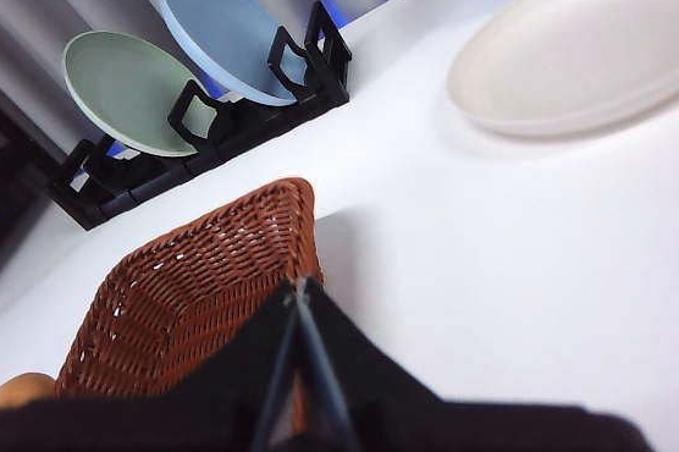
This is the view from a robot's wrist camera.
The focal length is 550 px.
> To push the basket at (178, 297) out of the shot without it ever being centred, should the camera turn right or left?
right
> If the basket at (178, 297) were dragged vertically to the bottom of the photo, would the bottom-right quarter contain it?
no
